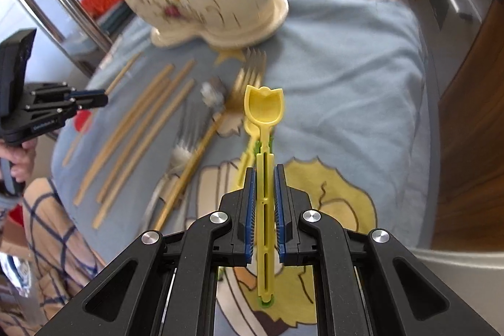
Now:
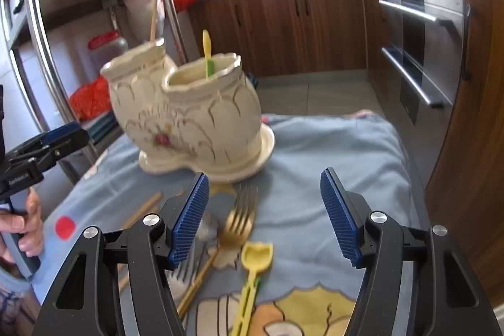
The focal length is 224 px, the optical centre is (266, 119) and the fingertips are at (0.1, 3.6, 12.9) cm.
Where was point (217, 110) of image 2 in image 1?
out of view
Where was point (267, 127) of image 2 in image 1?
out of view
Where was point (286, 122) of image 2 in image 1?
out of view
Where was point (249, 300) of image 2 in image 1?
[247, 167]
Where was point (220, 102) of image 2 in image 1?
out of view
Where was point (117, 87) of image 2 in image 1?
out of view
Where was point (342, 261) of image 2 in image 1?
[343, 138]
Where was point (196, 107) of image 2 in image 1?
out of view
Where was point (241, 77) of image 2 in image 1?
out of view
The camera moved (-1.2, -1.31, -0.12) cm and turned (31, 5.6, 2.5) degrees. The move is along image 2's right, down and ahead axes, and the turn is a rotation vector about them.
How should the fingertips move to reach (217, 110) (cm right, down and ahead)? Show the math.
In image 1: out of view, so can't triangulate
Depth ≈ 18.1 cm
Right of the camera = (x - centre x) · depth / focal length = (217 - 266) · 18.1 / 224 = -4.0 cm
Down from the camera = (y - centre y) · depth / focal length = (110 - 119) · 18.1 / 224 = -0.7 cm
Offset = (right, down, depth) - fingertips = (-4.0, -0.7, 18.1) - (0.1, 3.6, 12.9) = (-4.1, -4.3, 5.2) cm
Between the fingers? no
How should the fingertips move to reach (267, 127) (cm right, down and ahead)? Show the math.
In image 1: out of view, so can't triangulate
Depth ≈ 26.8 cm
Right of the camera = (x - centre x) · depth / focal length = (267 - 266) · 26.8 / 224 = 0.1 cm
Down from the camera = (y - centre y) · depth / focal length = (127 - 119) · 26.8 / 224 = 1.0 cm
Offset = (right, down, depth) - fingertips = (0.1, 1.0, 26.8) - (0.1, 3.6, 12.9) = (0.0, -2.6, 13.9) cm
Between the fingers? no
